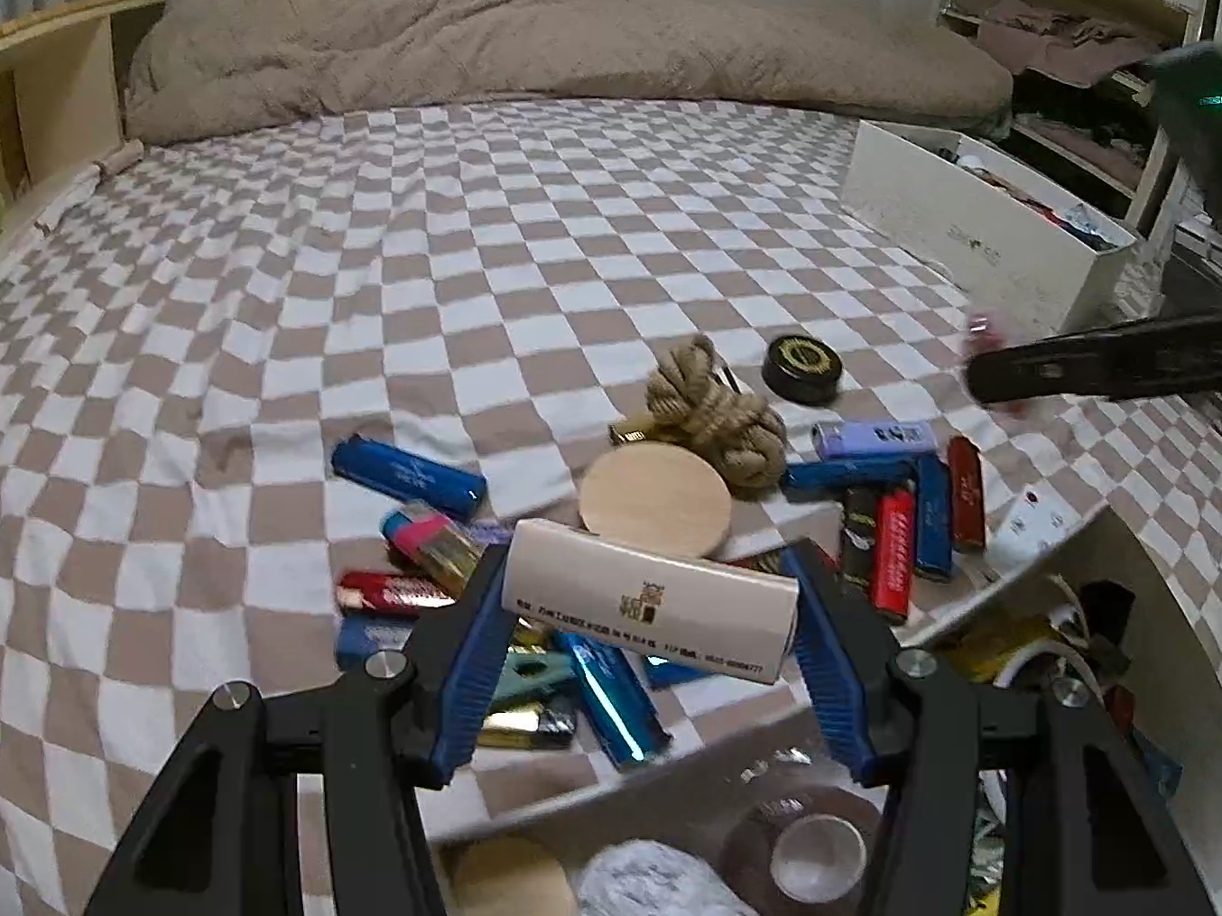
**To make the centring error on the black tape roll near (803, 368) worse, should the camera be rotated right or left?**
Left.

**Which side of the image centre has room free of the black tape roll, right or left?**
Left.

